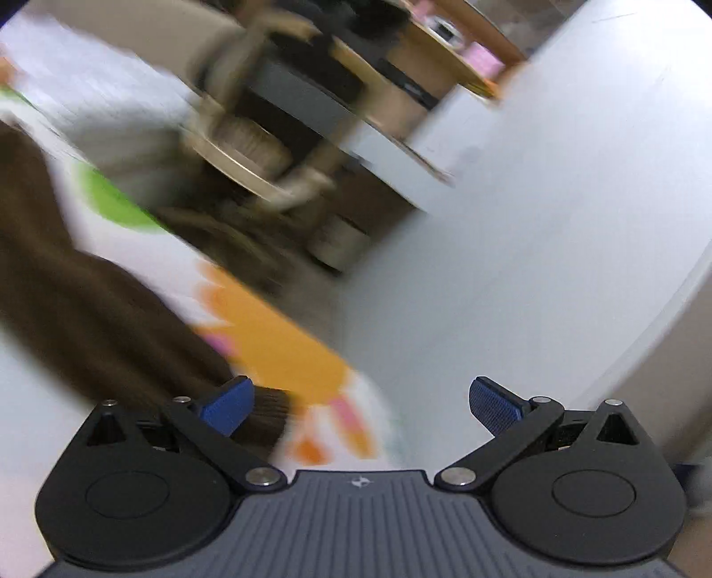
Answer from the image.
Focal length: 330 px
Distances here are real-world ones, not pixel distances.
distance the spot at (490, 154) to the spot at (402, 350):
80.2 cm
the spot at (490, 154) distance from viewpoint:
109.9 cm
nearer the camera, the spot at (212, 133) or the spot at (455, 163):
the spot at (212, 133)
